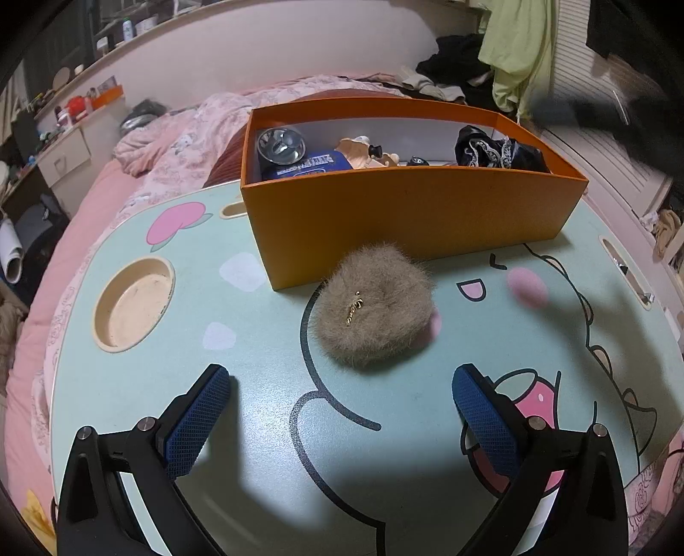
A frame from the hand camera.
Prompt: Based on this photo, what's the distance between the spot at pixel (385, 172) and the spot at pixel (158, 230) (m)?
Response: Measured in 3D, the distance from the spot at pixel (385, 172) to the spot at pixel (158, 230) is 0.192 m.

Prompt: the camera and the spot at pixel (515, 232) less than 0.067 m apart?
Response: no

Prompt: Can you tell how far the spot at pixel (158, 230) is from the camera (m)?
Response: In camera coordinates, the spot at pixel (158, 230) has a depth of 0.182 m.

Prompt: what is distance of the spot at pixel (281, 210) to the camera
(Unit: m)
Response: Relative to the camera, the spot at pixel (281, 210) sits at a depth of 0.104 m.

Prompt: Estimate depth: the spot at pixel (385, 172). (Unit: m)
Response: Seen from the camera, the spot at pixel (385, 172) lies at a depth of 0.102 m.

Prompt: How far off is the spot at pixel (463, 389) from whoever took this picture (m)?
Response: The spot at pixel (463, 389) has a depth from the camera of 0.095 m.

